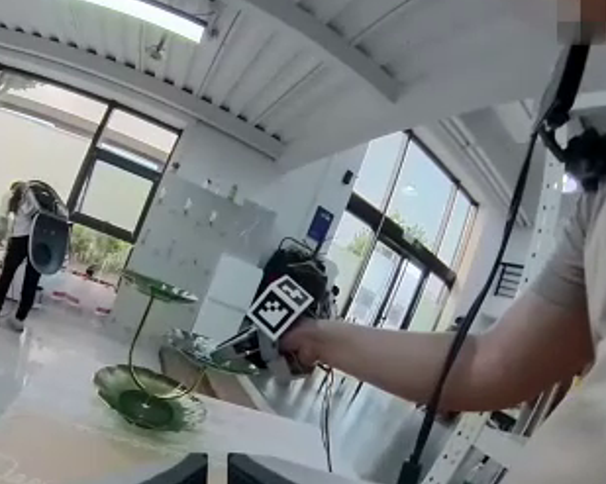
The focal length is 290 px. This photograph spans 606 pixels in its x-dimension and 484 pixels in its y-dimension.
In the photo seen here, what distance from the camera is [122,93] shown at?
3002 millimetres

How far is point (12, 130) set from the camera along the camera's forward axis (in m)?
2.519

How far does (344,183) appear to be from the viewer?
14.132ft

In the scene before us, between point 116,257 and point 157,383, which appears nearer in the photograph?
point 157,383

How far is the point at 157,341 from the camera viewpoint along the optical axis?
2.753 metres

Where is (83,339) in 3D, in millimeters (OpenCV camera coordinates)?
(-1936, 816, 2060)

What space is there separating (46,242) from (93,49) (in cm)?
248.9

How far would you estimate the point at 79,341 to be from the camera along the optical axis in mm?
1989

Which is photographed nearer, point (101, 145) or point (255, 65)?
point (255, 65)

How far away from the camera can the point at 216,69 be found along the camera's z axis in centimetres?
278.8

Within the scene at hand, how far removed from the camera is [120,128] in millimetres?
3195

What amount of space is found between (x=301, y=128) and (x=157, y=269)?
7.199 feet

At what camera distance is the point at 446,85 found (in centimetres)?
192.0

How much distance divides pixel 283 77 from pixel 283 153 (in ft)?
3.800

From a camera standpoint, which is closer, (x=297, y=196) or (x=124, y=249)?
(x=124, y=249)

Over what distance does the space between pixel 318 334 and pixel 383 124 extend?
239.6 centimetres

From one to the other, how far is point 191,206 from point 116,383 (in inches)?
105.46

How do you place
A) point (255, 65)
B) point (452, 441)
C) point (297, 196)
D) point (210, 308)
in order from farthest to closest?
point (297, 196) → point (210, 308) → point (255, 65) → point (452, 441)

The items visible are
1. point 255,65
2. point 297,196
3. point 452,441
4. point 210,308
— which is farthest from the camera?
point 297,196

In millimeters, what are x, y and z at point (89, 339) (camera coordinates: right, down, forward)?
(-1917, 834, 2121)

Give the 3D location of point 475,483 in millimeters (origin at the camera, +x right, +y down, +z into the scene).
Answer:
(1490, 1748, 1803)

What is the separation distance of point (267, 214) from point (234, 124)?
116.1cm

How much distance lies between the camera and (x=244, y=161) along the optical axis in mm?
3599
